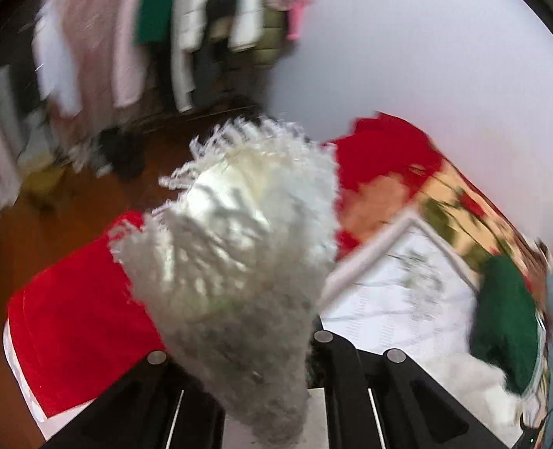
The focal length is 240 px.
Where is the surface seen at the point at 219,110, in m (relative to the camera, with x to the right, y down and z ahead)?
(-0.401, -0.806, 1.505)

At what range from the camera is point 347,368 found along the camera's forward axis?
0.198ft

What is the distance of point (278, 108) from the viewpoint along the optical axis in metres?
1.518

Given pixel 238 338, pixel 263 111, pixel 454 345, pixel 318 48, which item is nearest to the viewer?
pixel 238 338

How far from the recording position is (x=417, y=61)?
765mm

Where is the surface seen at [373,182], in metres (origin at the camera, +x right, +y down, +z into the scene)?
(0.235, -0.102, 0.533)

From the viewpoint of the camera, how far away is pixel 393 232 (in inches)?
17.19

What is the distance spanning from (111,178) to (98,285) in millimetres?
984

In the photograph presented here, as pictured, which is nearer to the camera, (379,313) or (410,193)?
(379,313)

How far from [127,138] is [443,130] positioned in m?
1.601

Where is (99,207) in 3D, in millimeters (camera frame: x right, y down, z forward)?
(-788, -81, 833)

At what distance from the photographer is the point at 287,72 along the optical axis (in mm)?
1317

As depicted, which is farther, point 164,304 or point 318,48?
point 318,48

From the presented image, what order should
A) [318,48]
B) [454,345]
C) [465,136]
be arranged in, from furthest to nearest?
[318,48] → [465,136] → [454,345]

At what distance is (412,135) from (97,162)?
1.535 metres

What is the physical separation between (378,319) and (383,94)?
112.2 cm

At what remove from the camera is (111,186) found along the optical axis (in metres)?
0.921

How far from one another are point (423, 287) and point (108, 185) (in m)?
1.258

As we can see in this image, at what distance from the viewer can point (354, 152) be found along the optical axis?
58.4 centimetres

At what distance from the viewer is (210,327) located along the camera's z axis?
6.0 cm

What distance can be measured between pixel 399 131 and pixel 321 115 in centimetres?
60.7

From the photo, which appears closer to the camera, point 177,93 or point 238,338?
point 238,338

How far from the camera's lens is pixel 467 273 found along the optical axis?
1.376 feet
